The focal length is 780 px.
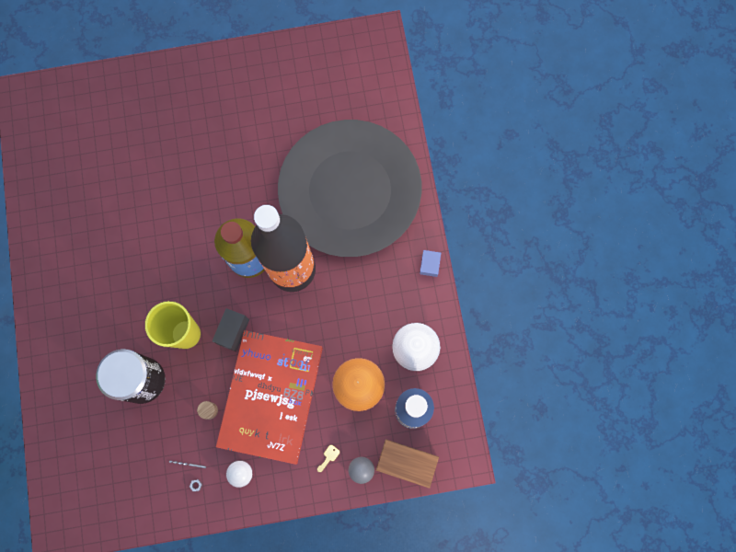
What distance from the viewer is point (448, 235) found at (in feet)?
6.447

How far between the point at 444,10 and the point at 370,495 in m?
1.394

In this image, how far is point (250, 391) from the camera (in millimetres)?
1221

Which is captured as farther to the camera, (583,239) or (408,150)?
(583,239)

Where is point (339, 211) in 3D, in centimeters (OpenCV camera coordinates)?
(-4.8, -10.7, 129.5)

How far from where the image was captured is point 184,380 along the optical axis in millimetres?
1243

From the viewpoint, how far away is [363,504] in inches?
47.19

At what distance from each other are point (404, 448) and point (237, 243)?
0.393 m

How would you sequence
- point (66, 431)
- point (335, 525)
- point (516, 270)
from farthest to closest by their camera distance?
1. point (516, 270)
2. point (335, 525)
3. point (66, 431)

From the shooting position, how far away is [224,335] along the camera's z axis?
3.980 feet

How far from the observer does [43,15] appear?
6.935 ft

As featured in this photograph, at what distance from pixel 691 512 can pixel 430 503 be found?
0.605 metres

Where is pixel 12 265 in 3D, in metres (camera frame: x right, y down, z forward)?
(-0.586, -0.017, 1.288)

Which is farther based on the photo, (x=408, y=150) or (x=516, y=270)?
(x=516, y=270)

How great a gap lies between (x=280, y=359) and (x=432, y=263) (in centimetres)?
28.7

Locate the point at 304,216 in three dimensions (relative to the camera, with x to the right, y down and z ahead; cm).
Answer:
(-10.4, -9.8, 128.7)

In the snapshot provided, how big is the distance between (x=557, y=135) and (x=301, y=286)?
1043 millimetres

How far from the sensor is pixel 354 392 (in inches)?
45.81

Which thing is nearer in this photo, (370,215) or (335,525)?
(370,215)

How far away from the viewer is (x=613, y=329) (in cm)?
190.8

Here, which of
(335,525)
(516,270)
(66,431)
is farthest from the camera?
(516,270)

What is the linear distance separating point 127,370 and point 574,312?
116.0 centimetres

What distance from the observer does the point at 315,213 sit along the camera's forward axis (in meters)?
1.293
